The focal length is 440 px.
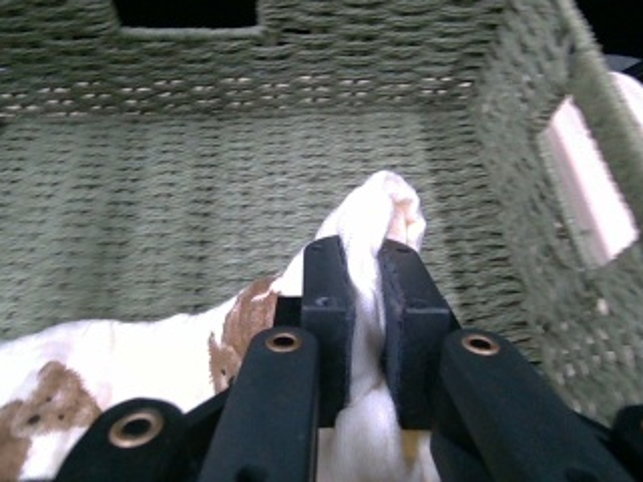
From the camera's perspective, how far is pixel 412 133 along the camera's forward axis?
31.2 cm

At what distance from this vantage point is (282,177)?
287 millimetres

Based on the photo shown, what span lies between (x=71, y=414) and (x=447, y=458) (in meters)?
0.18

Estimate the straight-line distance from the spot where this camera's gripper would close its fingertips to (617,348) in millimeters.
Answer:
130

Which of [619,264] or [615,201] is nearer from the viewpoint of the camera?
[619,264]

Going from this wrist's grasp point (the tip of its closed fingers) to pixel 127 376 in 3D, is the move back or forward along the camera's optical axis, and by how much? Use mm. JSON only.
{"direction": "forward", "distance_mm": 89}

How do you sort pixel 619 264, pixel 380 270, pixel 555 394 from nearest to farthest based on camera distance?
pixel 555 394 → pixel 380 270 → pixel 619 264

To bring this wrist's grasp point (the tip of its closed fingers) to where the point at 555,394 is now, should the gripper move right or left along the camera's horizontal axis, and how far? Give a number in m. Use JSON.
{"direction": "right", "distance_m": 0.025}

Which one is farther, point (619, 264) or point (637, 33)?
point (637, 33)

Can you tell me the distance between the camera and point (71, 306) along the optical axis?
23.7cm

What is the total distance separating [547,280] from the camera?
221 mm

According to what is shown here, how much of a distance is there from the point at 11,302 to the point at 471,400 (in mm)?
262

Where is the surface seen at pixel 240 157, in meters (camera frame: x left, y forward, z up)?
(0.055, 0.294, 0.057)

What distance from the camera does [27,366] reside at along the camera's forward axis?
0.20 metres

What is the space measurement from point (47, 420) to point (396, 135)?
0.26 metres

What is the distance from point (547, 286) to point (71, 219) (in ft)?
0.90

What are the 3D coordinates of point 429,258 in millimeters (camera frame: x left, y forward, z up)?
(-64, 261, -10)

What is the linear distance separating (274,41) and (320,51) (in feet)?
0.10

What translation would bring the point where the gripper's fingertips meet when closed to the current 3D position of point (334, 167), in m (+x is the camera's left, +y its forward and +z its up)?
(-0.002, 0.180, 0.058)

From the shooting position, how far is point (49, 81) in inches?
10.86

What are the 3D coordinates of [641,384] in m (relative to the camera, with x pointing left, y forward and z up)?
(-0.117, 0.161, -0.053)

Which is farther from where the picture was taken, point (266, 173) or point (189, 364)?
point (266, 173)

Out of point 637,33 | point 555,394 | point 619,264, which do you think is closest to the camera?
point 555,394

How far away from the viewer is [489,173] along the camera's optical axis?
0.29 m

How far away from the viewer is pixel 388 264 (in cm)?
9.2

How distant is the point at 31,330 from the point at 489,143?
29.3cm

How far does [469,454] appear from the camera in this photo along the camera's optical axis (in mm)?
62
